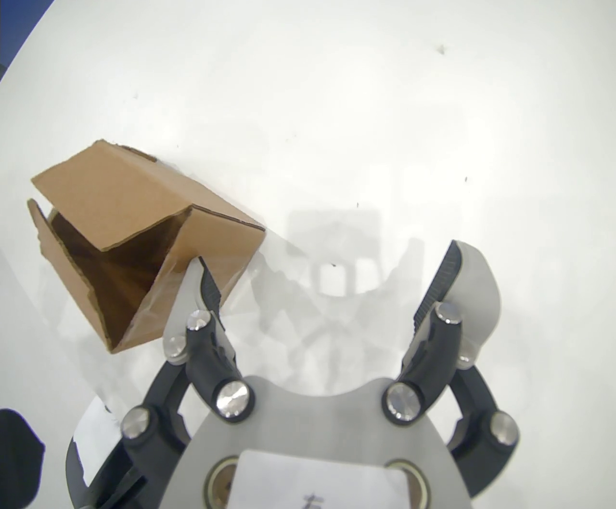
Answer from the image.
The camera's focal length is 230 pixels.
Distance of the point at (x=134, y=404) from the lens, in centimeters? About 18.6 centimeters from the camera.
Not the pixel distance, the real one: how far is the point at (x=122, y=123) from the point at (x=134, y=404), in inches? Around 10.4 inches.
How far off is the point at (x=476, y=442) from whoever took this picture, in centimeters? 6.2 centimeters or so.
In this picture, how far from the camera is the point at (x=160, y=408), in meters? 0.069 meters, roughly.
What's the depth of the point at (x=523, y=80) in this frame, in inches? Depth: 6.4 inches.
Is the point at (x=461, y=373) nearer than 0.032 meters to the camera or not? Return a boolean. False
